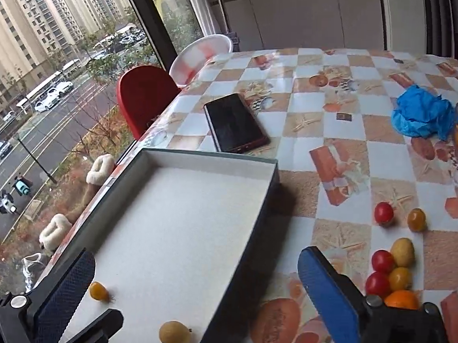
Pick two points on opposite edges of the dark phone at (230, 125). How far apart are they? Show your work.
True size: about 7.6 cm
Edges: (210, 133), (254, 117)
Size in the image = sqrt((254 - 210)^2 + (133 - 117)^2) = 47 px
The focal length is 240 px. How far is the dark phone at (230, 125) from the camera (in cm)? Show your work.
Distance = focal length * true size / size in the image = 240 * 7.6 / 47 = 38.8 cm
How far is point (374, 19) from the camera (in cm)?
92.7
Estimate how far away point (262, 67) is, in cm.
51.5
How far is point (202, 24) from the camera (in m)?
1.458
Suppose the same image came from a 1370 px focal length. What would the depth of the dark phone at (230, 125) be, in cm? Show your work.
Distance = focal length * true size / size in the image = 1370 * 7.6 / 47 = 221.5 cm
